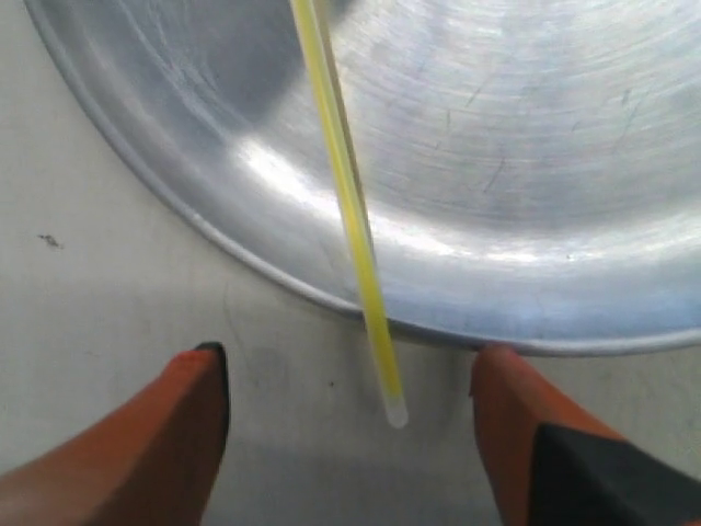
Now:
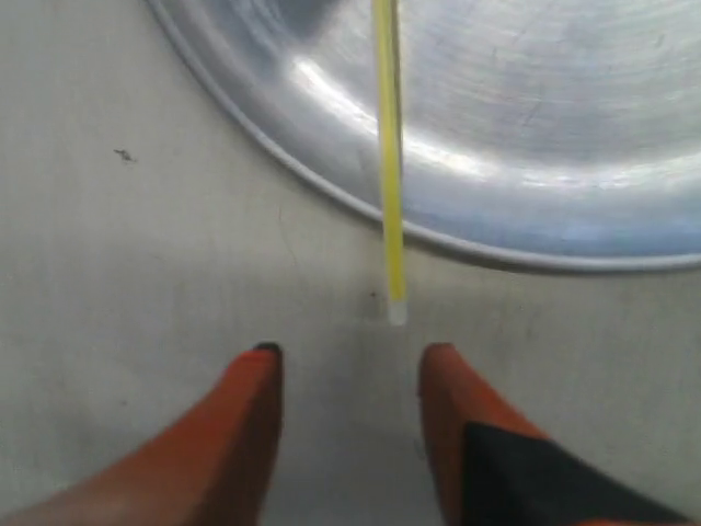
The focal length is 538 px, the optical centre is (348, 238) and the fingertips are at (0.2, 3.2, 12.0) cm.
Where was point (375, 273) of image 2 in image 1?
[332, 362]
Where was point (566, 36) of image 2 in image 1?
[526, 94]
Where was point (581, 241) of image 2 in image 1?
[552, 322]
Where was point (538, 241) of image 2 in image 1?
[506, 323]
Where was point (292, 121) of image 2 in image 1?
[239, 204]
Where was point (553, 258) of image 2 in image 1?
[523, 341]
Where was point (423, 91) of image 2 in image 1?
[374, 158]
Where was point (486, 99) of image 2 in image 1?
[442, 164]
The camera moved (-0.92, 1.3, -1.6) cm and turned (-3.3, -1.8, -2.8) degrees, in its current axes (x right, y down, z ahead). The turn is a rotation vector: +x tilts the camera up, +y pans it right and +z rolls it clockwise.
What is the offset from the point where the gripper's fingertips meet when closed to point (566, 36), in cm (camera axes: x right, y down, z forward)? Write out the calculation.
In image 1: (526, 94)
Lens distortion: small
Corrected for the turn = (526, 94) rotated by (3.3, 1.8, 2.8) degrees = (556, 68)
Disparity in y = 68 − 36 = 32 px
Pixels from centre = 68 − 238 = -170 px
Depth = (focal length × move down − pixels from centre × move ahead) ÷ disparity = (538 × 1.3 − (-170) × (-1.6)) ÷ 32 = (699.4 − 272) ÷ 32 = 427.4 ÷ 32 = 13.4 cm
Right of the camera = (x − centre x) × depth ÷ focal length = (566 − 348) × 13.4 ÷ 538 = 5.4 cm
Down from the camera = (y − centre y) × depth ÷ focal length = (36 − 238) × 13.4 ÷ 538 = -5.0 cm
From the fingertips = (right, down, depth) − fingertips = (5.4, -5.0, 13.4) − (0.2, 3.2, 12.0) = (5.2, -8.2, 1.4) cm
Between the fingers? no
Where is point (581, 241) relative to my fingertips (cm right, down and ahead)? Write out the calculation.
In image 1: (552, 322)
Lens distortion: small
Corrected for the turn = (552, 322) rotated by (3.3, 1.8, 2.8) degrees = (566, 302)
Disparity in y = 302 − 241 = 61 px
Pixels from centre = 302 − 238 = 64 px
Depth = (focal length × move down − pixels from centre × move ahead) ÷ disparity = (538 × 1.3 − 64 × (-1.6)) ÷ 61 = (699.4 − (-102.4)) ÷ 61 = 801.8 ÷ 61 = 13.1 cm
Right of the camera = (x − centre x) × depth ÷ focal length = (581 − 348) × 13.1 ÷ 538 = 5.7 cm
Down from the camera = (y − centre y) × depth ÷ focal length = (241 − 238) × 13.1 ÷ 538 = 0.1 cm
From the fingertips = (right, down, depth) − fingertips = (5.7, 0.1, 13.1) − (0.2, 3.2, 12.0) = (5.5, -3.1, 1.1) cm
Between the fingers? no
